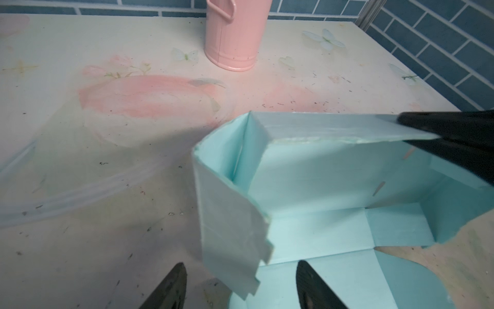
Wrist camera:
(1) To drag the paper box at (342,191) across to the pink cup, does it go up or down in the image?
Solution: up
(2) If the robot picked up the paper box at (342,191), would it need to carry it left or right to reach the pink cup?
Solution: left
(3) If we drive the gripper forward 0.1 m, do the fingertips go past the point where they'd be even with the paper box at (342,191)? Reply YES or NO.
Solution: YES
